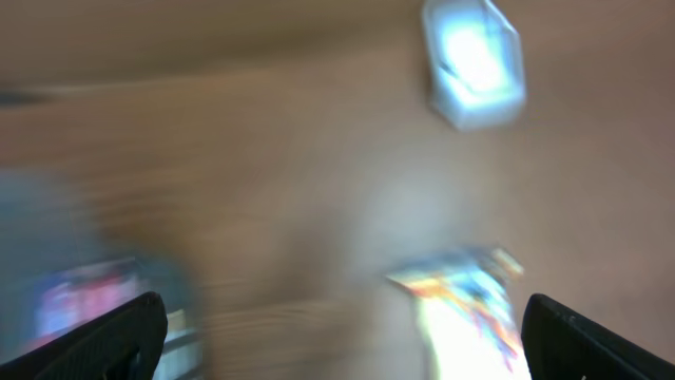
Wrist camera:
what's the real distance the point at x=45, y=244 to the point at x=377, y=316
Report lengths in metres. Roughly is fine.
around 0.52 metres
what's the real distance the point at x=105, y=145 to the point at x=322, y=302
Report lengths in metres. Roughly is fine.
around 0.44 metres
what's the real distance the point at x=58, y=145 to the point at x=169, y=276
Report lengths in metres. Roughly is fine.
around 0.31 metres
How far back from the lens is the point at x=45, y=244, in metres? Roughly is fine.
around 0.53 metres
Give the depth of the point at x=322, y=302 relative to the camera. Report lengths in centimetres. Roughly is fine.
around 48 centimetres
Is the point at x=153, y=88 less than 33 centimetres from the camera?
no
